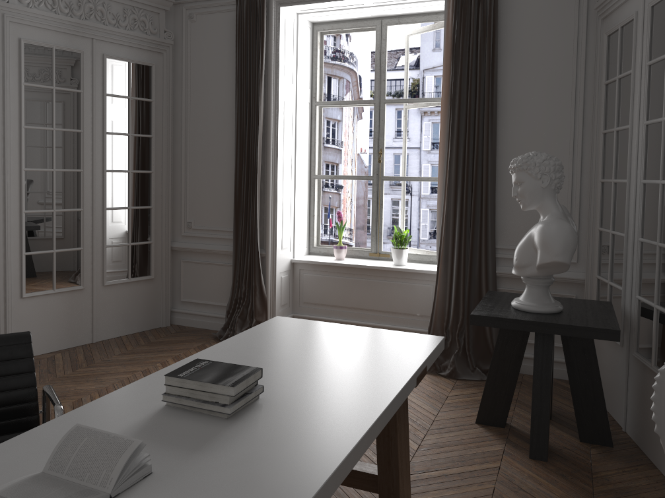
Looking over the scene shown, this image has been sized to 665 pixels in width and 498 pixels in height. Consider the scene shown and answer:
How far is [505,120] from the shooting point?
176 inches

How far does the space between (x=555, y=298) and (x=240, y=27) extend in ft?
11.6

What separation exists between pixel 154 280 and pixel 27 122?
183cm

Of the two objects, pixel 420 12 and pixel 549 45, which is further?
pixel 420 12

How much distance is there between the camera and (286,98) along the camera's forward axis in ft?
17.5

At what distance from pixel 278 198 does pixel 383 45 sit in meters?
1.77

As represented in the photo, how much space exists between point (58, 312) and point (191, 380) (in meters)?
3.52

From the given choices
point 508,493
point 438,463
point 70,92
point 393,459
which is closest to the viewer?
point 393,459

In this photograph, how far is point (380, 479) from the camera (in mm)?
2547

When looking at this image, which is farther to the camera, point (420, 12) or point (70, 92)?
point (420, 12)

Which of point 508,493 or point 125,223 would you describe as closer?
point 508,493

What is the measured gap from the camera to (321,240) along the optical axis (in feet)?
28.8

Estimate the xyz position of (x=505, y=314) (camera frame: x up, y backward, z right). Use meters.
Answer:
(-0.36, -3.29, 0.96)

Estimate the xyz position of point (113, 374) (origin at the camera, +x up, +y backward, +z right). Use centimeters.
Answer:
(-93, -439, -162)

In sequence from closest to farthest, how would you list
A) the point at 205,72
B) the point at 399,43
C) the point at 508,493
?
the point at 508,493, the point at 205,72, the point at 399,43

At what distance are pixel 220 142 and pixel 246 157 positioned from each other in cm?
38

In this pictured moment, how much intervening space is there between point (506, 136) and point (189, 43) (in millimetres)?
3095

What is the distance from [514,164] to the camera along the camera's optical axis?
11.1ft

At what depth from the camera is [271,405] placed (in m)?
1.96

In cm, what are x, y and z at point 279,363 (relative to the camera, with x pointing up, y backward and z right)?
(-46, -238, -21)

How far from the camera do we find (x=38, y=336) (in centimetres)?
479

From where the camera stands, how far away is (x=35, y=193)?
463 cm

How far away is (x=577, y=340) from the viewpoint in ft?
11.2
